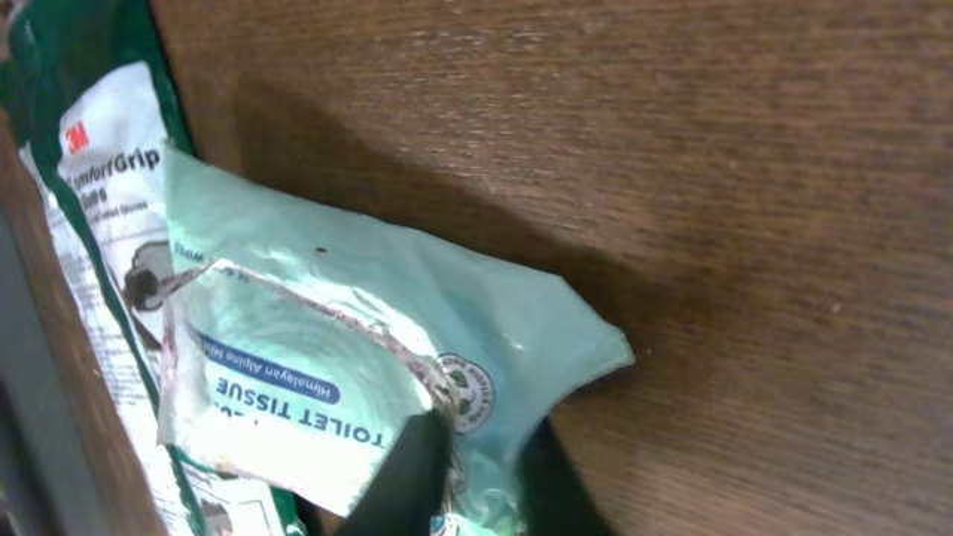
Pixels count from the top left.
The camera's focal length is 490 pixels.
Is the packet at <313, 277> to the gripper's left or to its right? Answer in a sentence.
Aligning the TCP with the packet at <313, 277> requires a shift to the left.
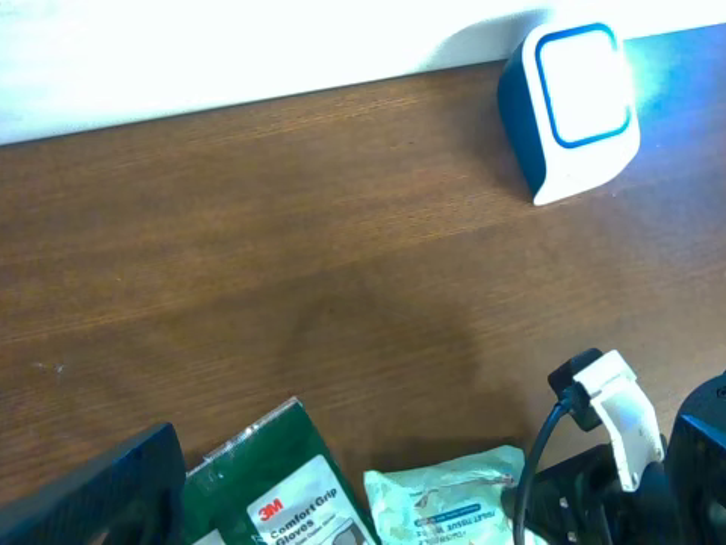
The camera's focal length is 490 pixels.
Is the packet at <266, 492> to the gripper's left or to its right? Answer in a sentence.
Aligning the TCP with the packet at <266, 492> requires a shift to the left.
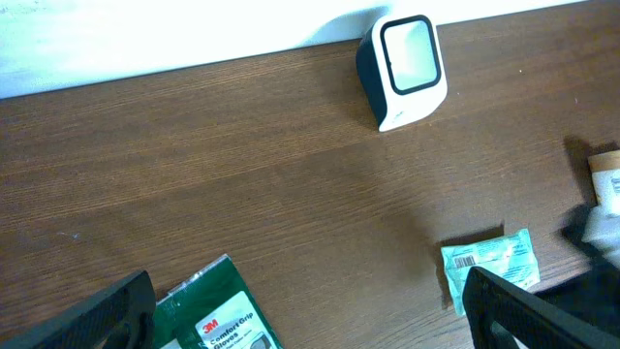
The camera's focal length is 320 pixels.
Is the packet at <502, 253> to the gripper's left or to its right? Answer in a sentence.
Aligning the TCP with the packet at <502, 253> requires a shift to the right.
